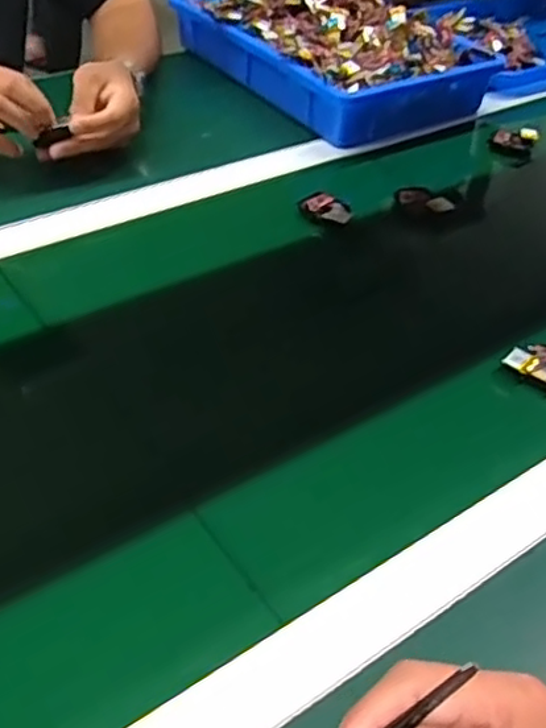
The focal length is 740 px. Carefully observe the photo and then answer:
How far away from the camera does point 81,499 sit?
95.2 cm

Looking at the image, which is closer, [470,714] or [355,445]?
[470,714]

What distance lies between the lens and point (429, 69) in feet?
2.731

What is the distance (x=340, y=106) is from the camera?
0.770 m

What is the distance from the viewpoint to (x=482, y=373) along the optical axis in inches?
22.40

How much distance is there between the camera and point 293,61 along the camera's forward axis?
804 millimetres

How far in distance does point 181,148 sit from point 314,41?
20.1 cm

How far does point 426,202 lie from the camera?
2.404 feet

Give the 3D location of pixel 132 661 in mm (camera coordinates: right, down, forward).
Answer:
(-123, 260, 629)

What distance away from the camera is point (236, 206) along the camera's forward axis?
72.0cm

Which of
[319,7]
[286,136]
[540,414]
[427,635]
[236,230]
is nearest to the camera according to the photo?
[427,635]

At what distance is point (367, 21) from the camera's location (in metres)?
0.898

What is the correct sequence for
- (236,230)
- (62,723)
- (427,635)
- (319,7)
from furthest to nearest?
(319,7), (236,230), (62,723), (427,635)

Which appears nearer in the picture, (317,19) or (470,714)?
(470,714)

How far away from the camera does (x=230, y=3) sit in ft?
2.968

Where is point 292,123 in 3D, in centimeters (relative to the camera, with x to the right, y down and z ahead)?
(2.1, -26.4, 83.5)

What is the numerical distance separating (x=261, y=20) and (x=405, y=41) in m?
0.165

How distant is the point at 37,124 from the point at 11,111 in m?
0.027

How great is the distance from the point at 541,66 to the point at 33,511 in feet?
2.887

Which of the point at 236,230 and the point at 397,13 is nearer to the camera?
the point at 236,230

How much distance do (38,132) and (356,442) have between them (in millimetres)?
395

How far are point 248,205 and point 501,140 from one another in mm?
316

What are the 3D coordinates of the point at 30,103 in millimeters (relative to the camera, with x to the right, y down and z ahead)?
(-210, -225, 659)
